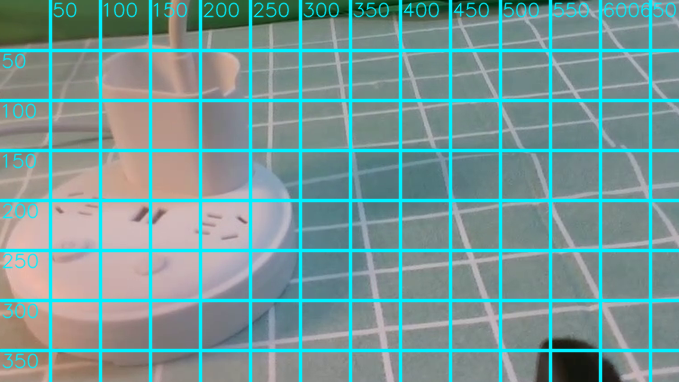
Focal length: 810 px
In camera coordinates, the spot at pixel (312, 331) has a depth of 13.9in.
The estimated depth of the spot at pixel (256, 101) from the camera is 20.9in.
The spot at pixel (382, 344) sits 13.6in from the camera.
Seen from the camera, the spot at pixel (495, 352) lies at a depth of 13.2in.
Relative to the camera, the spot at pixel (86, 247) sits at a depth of 14.3in.
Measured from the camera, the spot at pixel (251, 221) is 14.7in away.
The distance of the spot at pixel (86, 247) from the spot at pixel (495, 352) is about 7.2in.
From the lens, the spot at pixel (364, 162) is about 18.2in away.
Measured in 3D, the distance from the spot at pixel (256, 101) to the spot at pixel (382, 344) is 9.3in.
